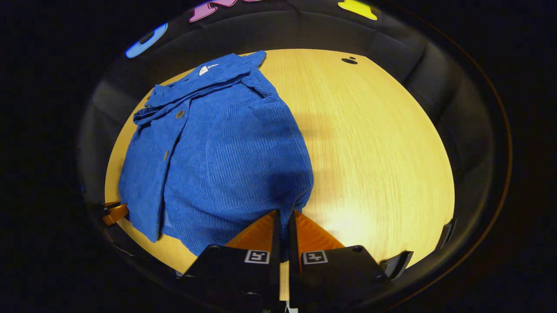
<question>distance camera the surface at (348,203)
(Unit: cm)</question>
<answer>About 14.8 cm.</answer>
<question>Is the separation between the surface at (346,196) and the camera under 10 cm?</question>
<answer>Nope.</answer>
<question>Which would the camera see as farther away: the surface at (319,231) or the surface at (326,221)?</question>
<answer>the surface at (326,221)</answer>
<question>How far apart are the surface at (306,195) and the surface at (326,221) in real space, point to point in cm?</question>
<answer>Roughly 4.4 cm in a straight line.</answer>
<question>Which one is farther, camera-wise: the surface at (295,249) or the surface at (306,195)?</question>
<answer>The more distant is the surface at (306,195).</answer>
